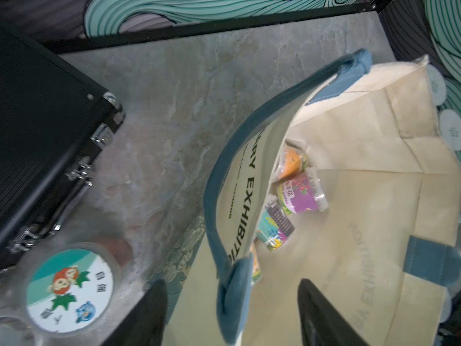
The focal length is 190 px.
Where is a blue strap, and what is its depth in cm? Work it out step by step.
Pixel: (432, 260)
Edge pixels: (427, 280), (437, 243)
Span in pixels = sqrt((437 - 427)**2 + (280 - 243)**2) = 38 px
Real span ~ 3.9 cm
Distance = focal length * real span / span in pixels = 190 * 3.9 / 38 = 19.5 cm
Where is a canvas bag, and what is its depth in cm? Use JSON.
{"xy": [357, 114], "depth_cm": 22.3}
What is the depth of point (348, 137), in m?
0.26
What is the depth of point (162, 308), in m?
0.09
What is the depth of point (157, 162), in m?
0.32
